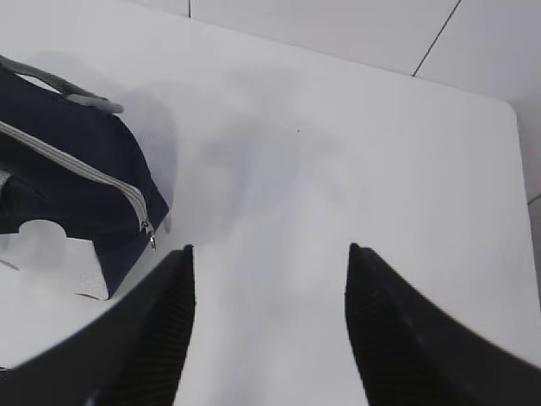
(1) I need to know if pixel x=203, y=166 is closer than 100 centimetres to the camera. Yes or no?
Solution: Yes.
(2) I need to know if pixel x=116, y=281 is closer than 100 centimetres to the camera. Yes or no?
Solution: Yes.
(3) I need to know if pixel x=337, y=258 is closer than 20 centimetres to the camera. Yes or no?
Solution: No.
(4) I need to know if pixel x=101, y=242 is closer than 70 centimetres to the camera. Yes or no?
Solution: Yes.
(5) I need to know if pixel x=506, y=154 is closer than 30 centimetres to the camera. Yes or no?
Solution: No.
